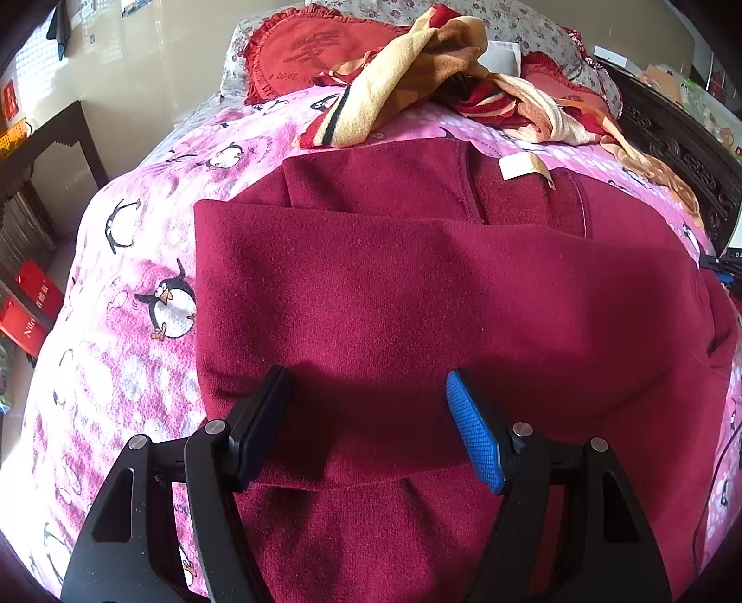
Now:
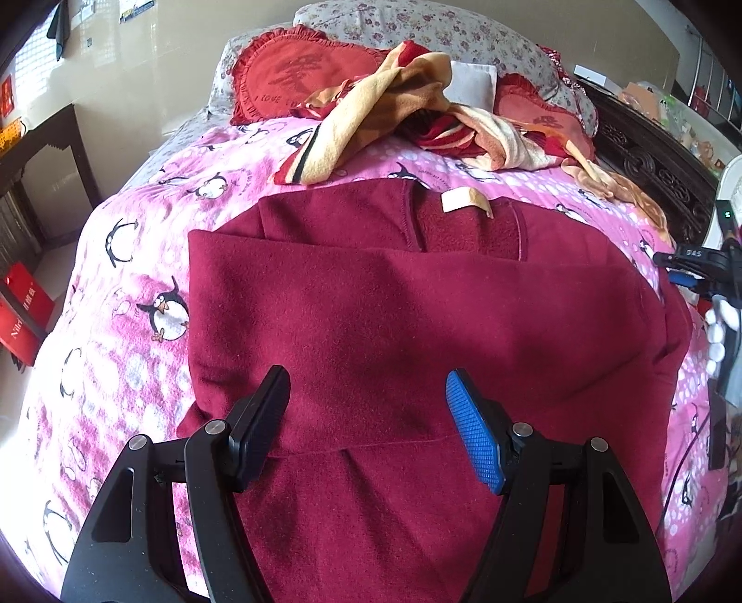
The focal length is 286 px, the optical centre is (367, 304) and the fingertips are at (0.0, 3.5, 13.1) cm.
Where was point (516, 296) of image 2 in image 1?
[588, 280]
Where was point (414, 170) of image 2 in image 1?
[461, 136]
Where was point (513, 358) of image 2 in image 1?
[585, 354]
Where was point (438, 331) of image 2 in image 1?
[509, 322]
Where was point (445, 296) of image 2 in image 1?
[516, 279]
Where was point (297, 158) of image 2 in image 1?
[326, 118]
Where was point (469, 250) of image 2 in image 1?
[537, 224]
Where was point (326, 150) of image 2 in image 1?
[361, 108]
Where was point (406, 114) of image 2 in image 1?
[446, 76]
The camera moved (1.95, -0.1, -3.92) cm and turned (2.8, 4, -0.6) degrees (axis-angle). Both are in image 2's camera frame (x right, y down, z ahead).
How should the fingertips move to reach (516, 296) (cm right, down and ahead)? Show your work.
Match in image 1: (588, 280)
Lens distortion: too large to triangulate
Depth by eye ~ 18.5 cm
Right of the camera ~ 10.7 cm
Down from the camera ~ -0.5 cm
Offset = (right, down, depth) - fingertips = (10.7, -0.5, 18.5) - (0.0, 3.5, 13.1) = (10.7, -4.0, 5.4) cm
Is that point where the fingertips would close? no
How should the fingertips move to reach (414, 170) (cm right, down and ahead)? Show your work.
Match in image 1: (461, 136)
Lens distortion: too large to triangulate
Depth by eye ~ 24.9 cm
Right of the camera ~ 4.5 cm
Down from the camera ~ -12.7 cm
Offset = (right, down, depth) - fingertips = (4.5, -12.7, 24.9) - (0.0, 3.5, 13.1) = (4.5, -16.2, 11.8) cm
Is that point where the fingertips would close? no
